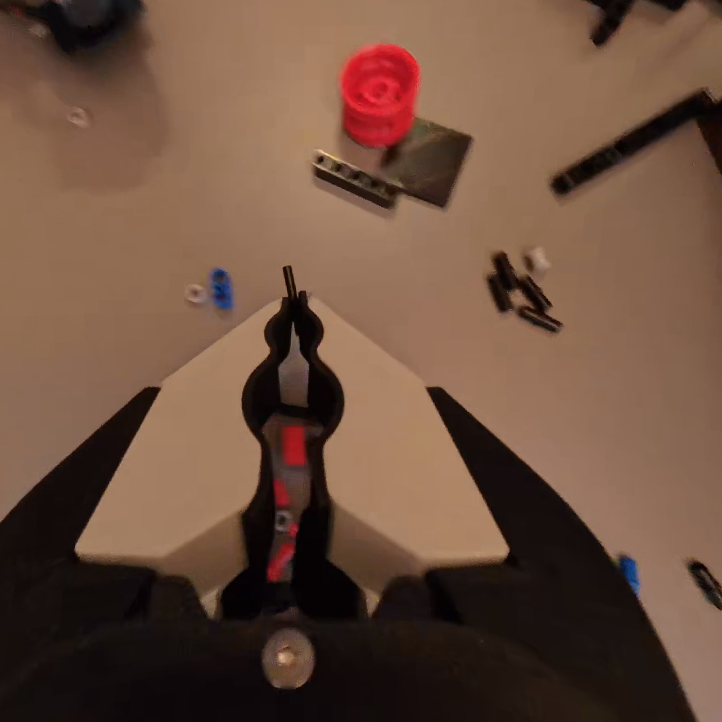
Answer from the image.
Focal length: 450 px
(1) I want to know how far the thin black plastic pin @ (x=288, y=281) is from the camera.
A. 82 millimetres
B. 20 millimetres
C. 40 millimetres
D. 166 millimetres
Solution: D. 166 millimetres
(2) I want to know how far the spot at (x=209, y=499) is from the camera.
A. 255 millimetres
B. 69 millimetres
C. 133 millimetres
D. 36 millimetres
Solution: B. 69 millimetres
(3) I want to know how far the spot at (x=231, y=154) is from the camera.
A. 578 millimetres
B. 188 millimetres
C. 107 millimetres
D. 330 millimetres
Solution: B. 188 millimetres
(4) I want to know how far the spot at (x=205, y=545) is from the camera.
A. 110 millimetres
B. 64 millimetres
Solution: B. 64 millimetres
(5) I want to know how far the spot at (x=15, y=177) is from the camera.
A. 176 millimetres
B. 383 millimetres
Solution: A. 176 millimetres
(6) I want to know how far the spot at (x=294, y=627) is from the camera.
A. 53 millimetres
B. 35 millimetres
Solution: A. 53 millimetres
